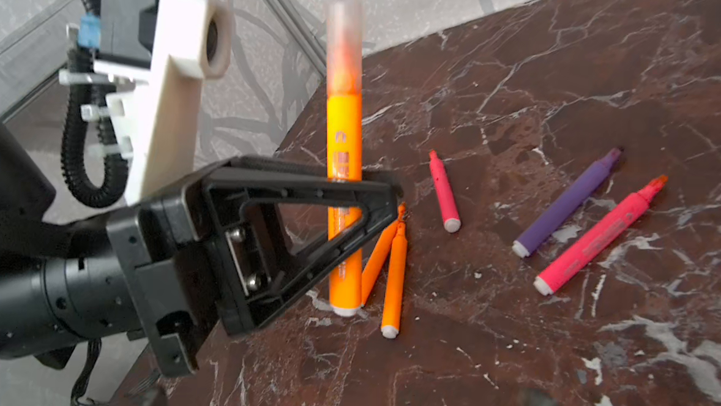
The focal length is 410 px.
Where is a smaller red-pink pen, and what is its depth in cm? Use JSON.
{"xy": [584, 250], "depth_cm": 30.8}
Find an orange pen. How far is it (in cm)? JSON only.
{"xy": [392, 308], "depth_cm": 37.8}
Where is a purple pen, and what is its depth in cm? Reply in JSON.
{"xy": [564, 206], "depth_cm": 34.2}
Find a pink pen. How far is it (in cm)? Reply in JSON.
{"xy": [445, 196], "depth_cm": 42.9}
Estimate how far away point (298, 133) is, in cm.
78.4
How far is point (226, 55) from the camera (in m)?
0.192
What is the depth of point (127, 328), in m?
0.189
